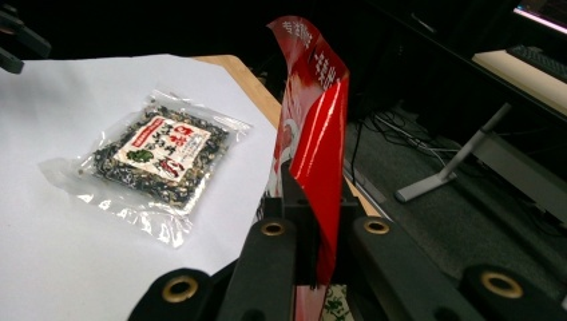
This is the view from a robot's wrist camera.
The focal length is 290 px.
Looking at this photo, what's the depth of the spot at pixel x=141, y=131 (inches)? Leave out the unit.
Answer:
17.8
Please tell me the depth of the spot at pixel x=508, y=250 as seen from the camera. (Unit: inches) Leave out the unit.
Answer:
57.0
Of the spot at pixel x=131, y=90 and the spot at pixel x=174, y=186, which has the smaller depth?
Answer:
spot at pixel x=174, y=186
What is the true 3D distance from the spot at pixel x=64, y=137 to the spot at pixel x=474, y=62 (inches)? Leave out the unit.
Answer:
43.9
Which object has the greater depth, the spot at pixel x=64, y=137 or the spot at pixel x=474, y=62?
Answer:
spot at pixel x=474, y=62
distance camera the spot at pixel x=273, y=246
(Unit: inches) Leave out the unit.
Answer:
2.5
